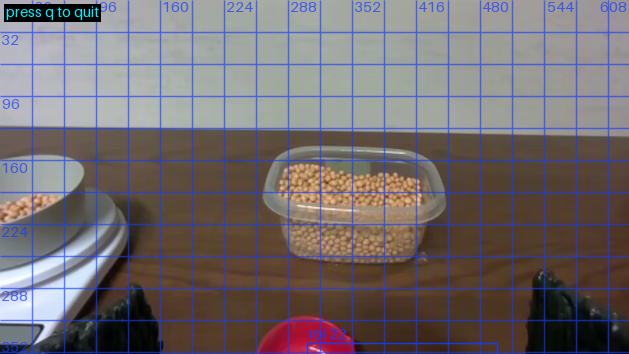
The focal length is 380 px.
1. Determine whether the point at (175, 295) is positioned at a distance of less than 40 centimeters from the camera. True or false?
true
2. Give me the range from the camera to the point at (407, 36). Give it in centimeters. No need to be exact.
That's 55 centimeters.
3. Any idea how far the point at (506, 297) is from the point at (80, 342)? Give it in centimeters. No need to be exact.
Looks like 33 centimeters.
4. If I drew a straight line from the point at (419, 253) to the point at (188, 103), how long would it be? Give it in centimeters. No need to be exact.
I get 44 centimeters.
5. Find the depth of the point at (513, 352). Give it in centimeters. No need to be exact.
Somewhere near 27 centimeters.
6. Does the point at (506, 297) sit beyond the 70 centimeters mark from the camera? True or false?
false
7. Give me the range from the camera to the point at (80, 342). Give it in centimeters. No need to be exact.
I'd say 7 centimeters.
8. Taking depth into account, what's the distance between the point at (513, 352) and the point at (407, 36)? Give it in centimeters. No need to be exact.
Around 44 centimeters.
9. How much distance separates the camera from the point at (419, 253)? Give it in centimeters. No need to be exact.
Maybe 36 centimeters.
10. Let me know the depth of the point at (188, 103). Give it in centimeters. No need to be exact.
Close to 61 centimeters.
